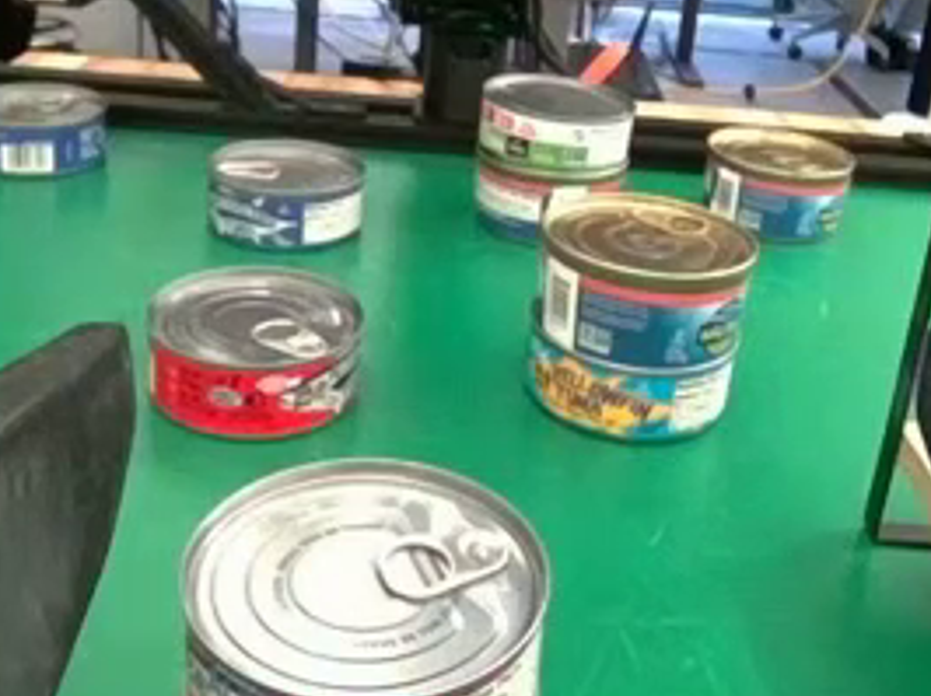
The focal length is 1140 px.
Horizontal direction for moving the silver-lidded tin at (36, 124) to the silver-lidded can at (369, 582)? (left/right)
right
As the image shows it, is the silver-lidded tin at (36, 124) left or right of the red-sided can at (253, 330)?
left
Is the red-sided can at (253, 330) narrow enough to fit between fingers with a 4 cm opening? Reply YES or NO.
NO
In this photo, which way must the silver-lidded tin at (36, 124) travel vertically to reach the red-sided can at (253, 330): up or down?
down
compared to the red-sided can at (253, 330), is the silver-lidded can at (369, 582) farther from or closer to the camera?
closer
